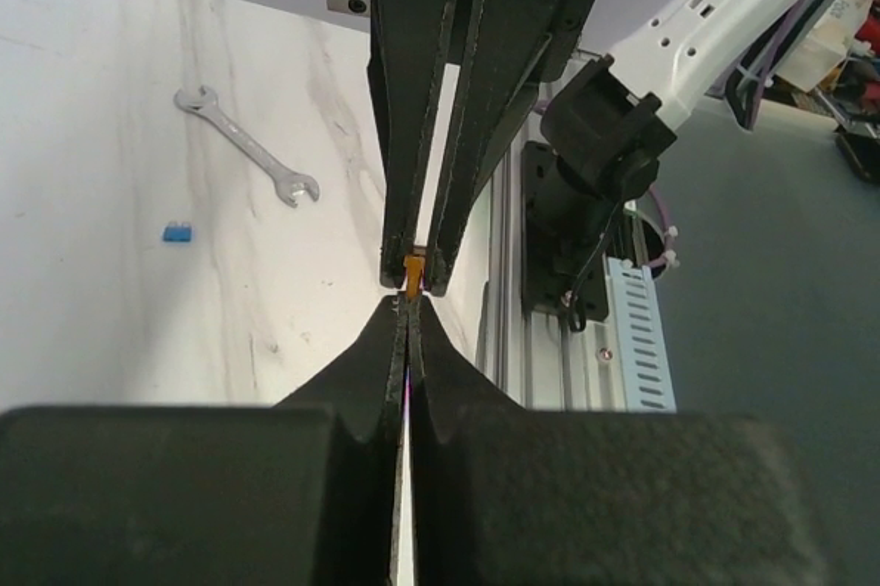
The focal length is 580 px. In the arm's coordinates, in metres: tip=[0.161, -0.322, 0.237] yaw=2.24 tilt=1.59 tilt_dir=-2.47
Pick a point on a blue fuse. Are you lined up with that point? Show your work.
Blue fuse: pixel (176, 232)
Going straight down, the gripper lands at: (303, 526)
Gap right in the image ≈ -0.113 m
Gap up in the image ≈ 0.186 m
Image right, in the arm's axes = (cos(yaw), sin(yaw)) = (cos(2.24), sin(2.24)) = (-0.620, 0.784)
Image up, in the arm's axes = (-sin(yaw), cos(yaw)) = (-0.784, -0.620)
Move = gap right × image right + gap up × image up = -0.113 × (-0.620, 0.784) + 0.186 × (-0.784, -0.620) = (-0.076, -0.204) m
Goal = tip + move = (0.161, -0.322) + (-0.076, -0.204) = (0.085, -0.526) m
Distance to move = √((-0.076)² + (-0.204)²) = 0.218 m
Lined up (within 0.02 m)? 0.218 ≥ 0.02, so no
